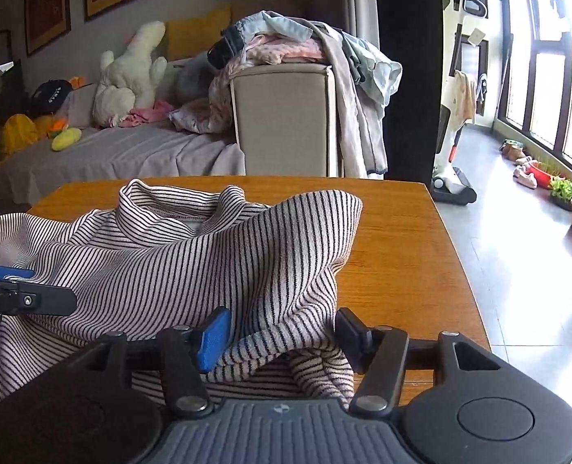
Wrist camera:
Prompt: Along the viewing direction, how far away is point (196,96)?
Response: Approximately 1.225 metres.

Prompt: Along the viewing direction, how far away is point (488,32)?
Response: Approximately 2.433 metres.

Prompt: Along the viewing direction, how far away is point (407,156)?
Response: Approximately 1.162 metres.

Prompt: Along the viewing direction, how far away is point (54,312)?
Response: Approximately 0.139 metres.

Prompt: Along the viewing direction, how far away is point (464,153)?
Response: Approximately 2.246 metres.

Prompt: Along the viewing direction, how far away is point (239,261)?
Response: Approximately 0.166 metres.

